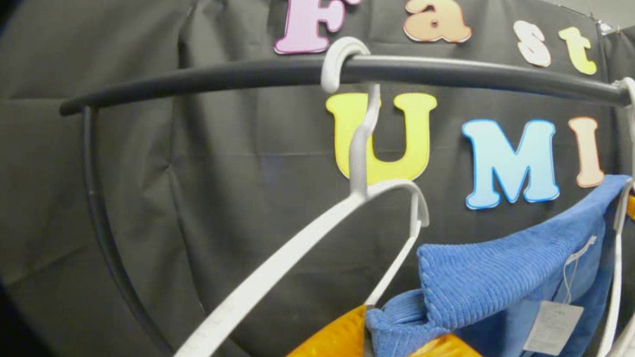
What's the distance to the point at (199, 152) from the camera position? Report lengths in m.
The depth of the point at (199, 152) is 0.810 m.
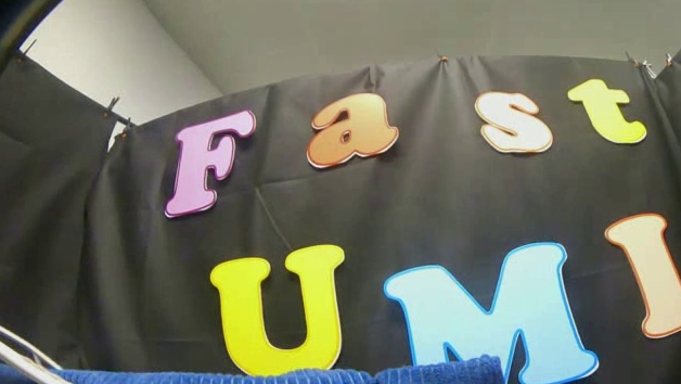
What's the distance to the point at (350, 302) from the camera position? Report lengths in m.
The depth of the point at (350, 302) is 0.626 m.
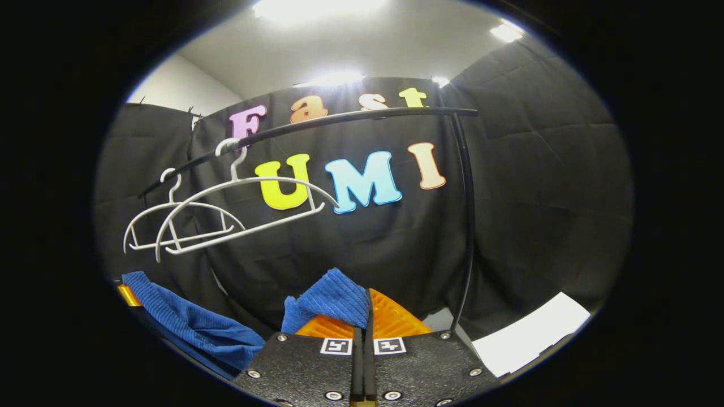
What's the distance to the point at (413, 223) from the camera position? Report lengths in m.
The depth of the point at (413, 223) is 0.947 m.
